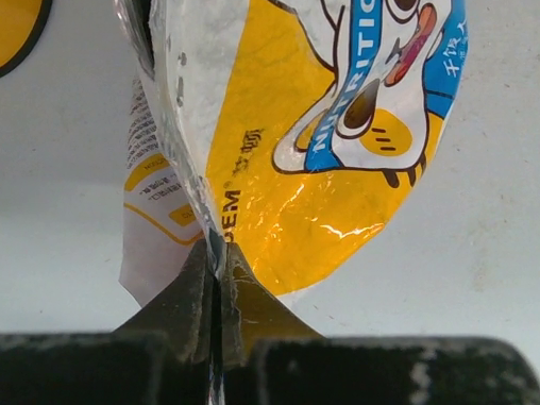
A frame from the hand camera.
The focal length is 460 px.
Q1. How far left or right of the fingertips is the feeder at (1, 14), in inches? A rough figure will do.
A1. 7 in to the left

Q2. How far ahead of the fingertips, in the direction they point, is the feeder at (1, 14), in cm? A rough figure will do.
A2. roughly 29 cm

